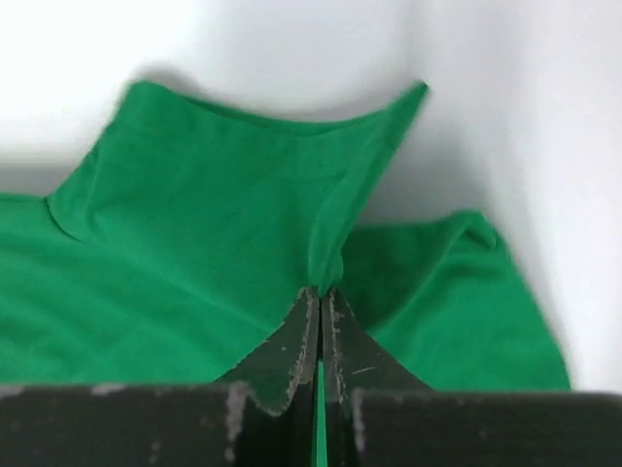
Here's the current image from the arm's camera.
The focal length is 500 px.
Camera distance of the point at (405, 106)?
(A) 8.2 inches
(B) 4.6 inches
A
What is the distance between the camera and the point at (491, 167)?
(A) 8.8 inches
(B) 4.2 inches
A
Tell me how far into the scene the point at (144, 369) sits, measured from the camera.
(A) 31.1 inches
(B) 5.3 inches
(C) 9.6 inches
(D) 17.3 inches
C
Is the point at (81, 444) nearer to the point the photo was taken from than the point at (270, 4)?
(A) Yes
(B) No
A
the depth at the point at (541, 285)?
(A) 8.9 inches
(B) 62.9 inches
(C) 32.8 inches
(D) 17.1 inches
A
